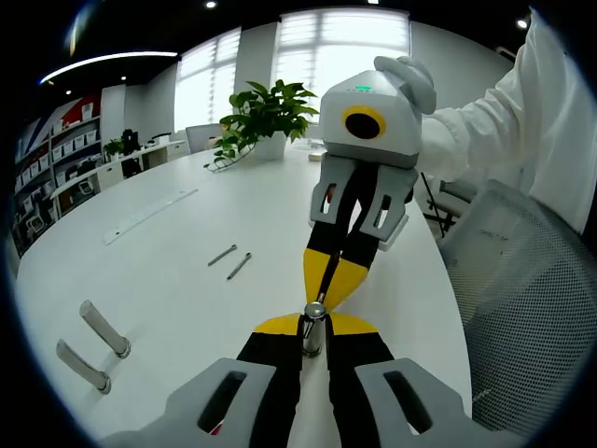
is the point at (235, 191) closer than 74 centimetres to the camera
Yes.
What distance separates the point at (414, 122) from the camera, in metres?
The depth is 0.101 metres.
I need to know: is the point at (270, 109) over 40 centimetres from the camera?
Yes.
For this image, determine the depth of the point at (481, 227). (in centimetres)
I'd say 22.4 centimetres.
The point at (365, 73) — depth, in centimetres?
Roughly 9.7 centimetres.
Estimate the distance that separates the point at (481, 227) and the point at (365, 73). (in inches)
About 11.1 inches.
